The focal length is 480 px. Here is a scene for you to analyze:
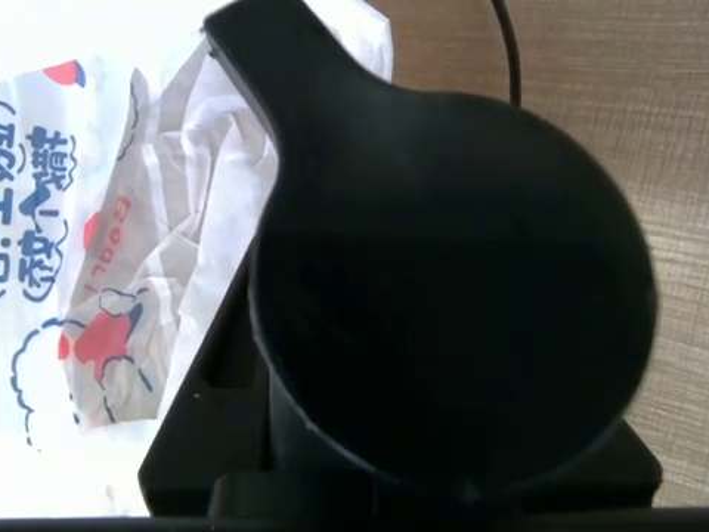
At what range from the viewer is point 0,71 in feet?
0.730

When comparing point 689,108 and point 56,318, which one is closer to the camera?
point 689,108

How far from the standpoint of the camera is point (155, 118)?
0.976ft

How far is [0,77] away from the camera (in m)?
0.224

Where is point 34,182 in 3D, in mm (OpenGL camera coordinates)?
(-191, 50, -270)

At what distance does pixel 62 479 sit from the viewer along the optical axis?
25.8cm

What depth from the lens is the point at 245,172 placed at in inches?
10.49

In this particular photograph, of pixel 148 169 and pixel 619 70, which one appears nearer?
pixel 619 70

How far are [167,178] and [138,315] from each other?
0.088 m

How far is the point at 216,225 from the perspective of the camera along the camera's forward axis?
10.58 inches

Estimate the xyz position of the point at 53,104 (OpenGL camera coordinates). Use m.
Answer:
(-0.178, 0.096, -0.269)

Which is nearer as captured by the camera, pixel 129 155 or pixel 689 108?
pixel 689 108

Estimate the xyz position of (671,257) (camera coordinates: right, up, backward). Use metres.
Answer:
(0.130, 0.003, -0.206)

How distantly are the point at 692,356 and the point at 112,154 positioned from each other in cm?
32.1

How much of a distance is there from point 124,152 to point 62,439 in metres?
0.179

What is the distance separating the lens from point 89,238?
0.293 meters

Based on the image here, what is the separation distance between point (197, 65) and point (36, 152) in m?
0.109

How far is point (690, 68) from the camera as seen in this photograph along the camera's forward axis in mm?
218

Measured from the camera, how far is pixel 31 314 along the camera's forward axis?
266mm

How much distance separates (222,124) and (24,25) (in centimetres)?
10.6

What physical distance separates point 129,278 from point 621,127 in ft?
0.914
